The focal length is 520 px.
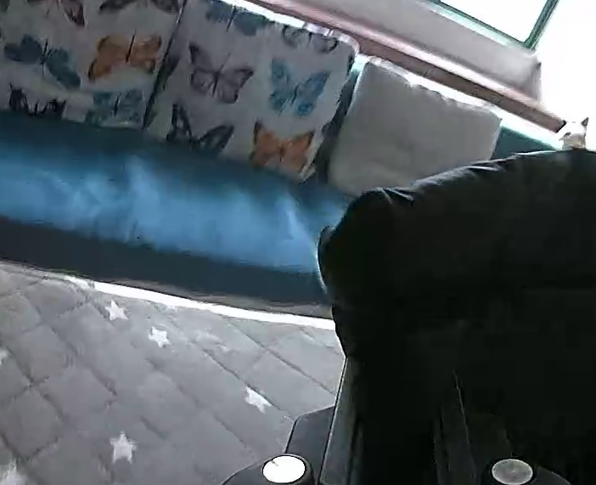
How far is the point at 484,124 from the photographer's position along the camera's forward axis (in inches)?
74.80

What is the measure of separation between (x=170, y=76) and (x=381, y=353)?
5.456 feet

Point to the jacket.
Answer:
(581, 322)

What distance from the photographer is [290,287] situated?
4.284ft

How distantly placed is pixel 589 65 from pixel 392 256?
2925 mm

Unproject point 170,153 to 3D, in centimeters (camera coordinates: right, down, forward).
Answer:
(-41.6, -27.9, 162.2)

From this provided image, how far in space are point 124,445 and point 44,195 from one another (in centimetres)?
99.0

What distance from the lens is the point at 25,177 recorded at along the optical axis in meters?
1.241

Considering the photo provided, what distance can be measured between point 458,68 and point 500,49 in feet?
1.594

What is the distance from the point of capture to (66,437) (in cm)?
38.5

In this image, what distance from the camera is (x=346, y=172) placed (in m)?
1.847

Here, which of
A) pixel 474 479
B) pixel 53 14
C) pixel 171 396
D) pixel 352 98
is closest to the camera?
pixel 474 479

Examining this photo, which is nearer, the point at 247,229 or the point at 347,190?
the point at 247,229

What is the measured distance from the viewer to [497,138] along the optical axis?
6.431 feet

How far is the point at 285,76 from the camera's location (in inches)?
66.26

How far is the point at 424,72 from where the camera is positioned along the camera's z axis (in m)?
2.212

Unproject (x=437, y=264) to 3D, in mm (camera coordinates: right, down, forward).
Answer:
(30, 5, 110)

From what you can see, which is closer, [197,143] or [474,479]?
[474,479]
